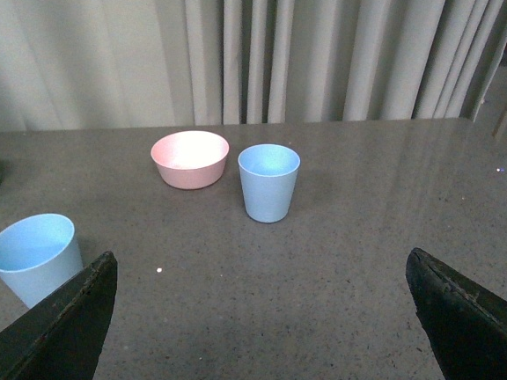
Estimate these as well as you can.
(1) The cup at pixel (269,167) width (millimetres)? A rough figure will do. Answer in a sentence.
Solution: The cup at pixel (269,167) is roughly 64 millimetres across.
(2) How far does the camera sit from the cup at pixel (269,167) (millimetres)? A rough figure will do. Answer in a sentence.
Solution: Along the camera's viewing axis, the cup at pixel (269,167) is 468 millimetres out.
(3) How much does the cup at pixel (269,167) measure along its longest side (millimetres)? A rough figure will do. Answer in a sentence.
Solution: Physically, the cup at pixel (269,167) is about 103 millimetres in length.
